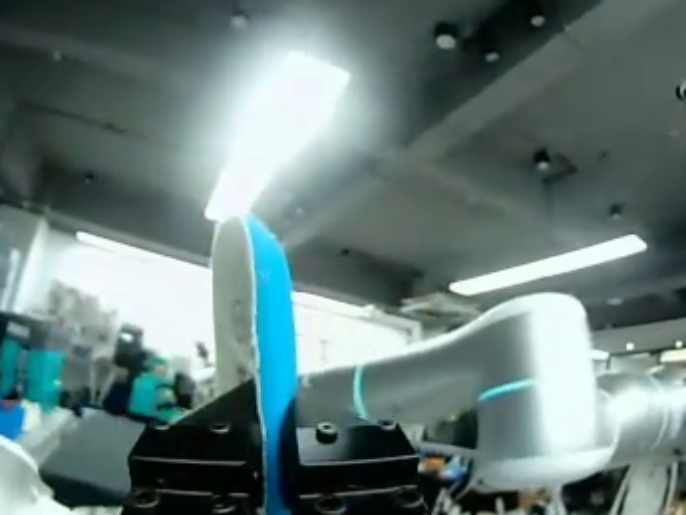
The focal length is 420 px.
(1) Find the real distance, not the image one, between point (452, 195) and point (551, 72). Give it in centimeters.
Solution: 153.8cm
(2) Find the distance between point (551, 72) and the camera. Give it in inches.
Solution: 59.7in
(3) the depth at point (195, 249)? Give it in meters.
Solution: 3.938m
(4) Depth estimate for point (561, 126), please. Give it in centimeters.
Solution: 219.7cm
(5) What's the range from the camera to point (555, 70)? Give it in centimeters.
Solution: 150.1cm
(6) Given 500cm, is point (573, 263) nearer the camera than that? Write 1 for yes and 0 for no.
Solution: 1
